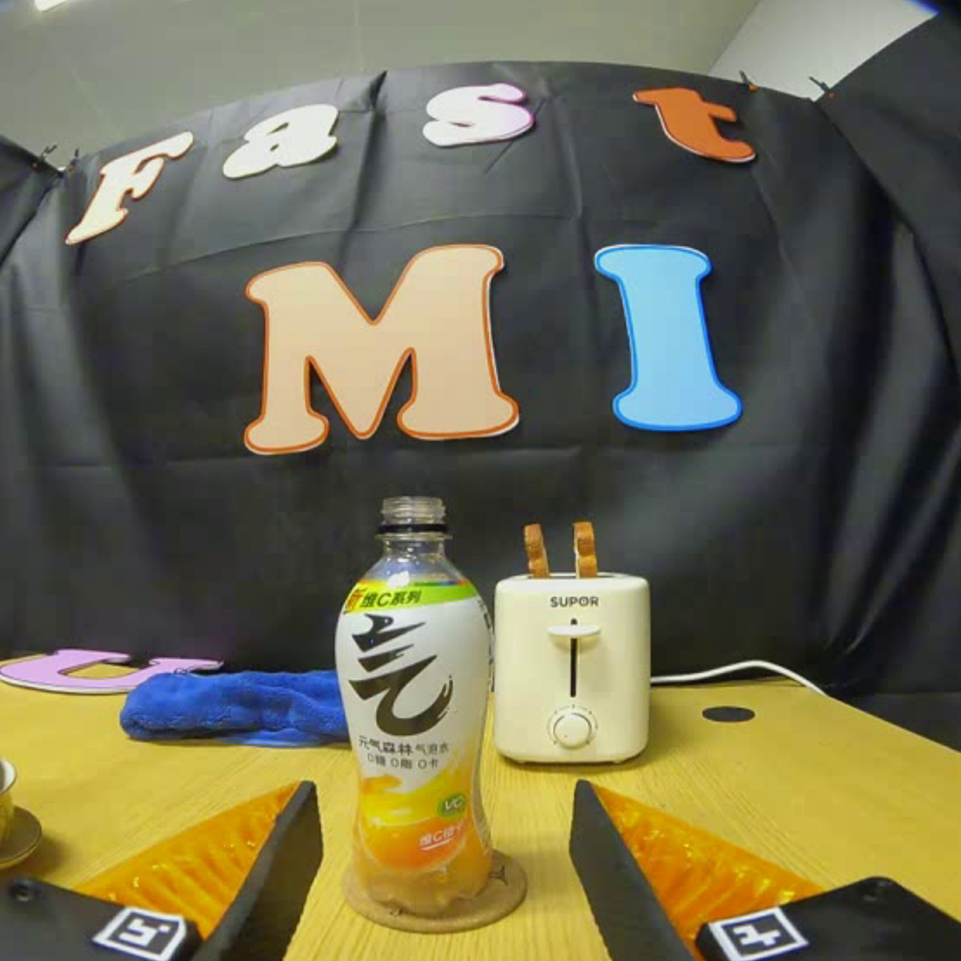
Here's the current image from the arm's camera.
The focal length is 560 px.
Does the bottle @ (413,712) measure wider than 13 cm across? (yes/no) no
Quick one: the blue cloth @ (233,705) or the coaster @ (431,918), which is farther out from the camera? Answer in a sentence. Of the coaster @ (431,918) and the blue cloth @ (233,705), the more remote from the camera is the blue cloth.
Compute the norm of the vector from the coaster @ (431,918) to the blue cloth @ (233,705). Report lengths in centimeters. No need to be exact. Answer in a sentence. The actual distance between the coaster @ (431,918) and the blue cloth @ (233,705) is close to 32 cm.
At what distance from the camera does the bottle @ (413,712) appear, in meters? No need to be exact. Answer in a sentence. The distance from the camera to the bottle @ (413,712) is 0.20 m.
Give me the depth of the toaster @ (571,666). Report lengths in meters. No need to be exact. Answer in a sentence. The camera sees the toaster @ (571,666) at a depth of 0.42 m.
